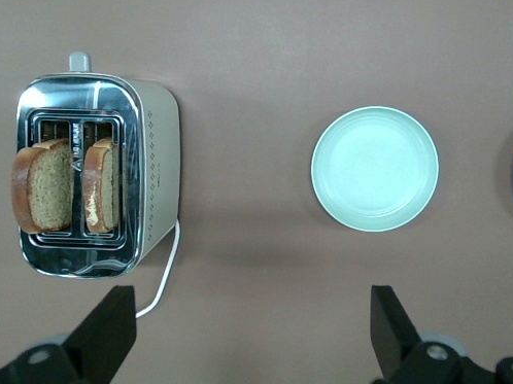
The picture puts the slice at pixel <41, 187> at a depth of 17.7 in.
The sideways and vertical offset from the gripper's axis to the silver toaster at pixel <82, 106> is 8.7 in to the left and 3.0 in up.
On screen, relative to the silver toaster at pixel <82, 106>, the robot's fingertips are lower.
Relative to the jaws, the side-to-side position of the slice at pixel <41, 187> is 10.2 in to the left.
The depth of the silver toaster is 18.3 in.
